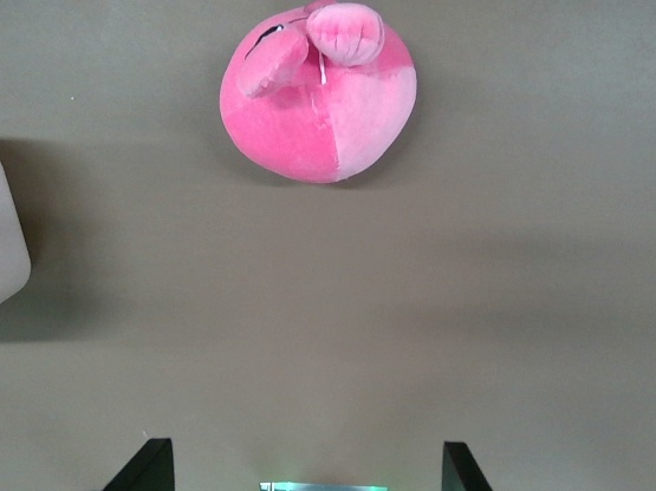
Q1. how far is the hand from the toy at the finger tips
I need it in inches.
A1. 11.7 inches

